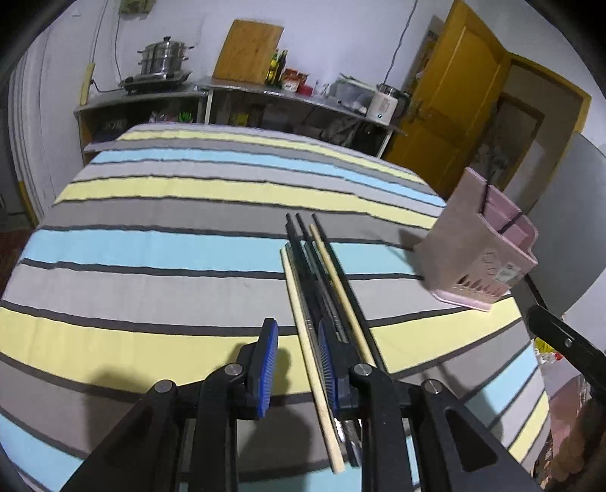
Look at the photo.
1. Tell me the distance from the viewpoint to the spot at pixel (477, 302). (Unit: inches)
About 9.8 in
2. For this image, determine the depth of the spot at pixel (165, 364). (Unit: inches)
About 4.9 in
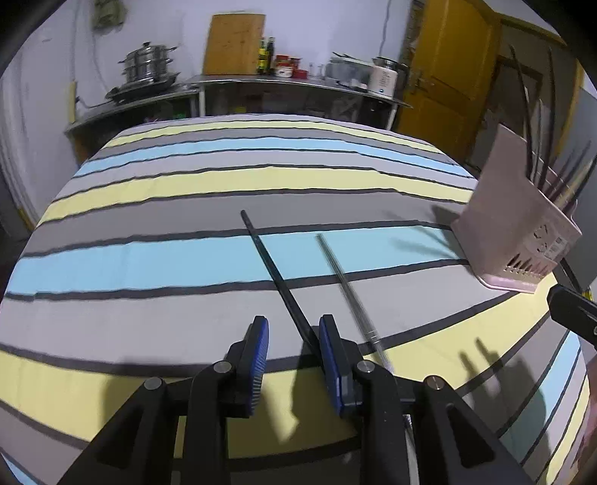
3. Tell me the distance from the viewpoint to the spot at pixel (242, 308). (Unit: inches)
About 5.1 in
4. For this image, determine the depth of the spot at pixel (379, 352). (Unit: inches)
About 4.7 in
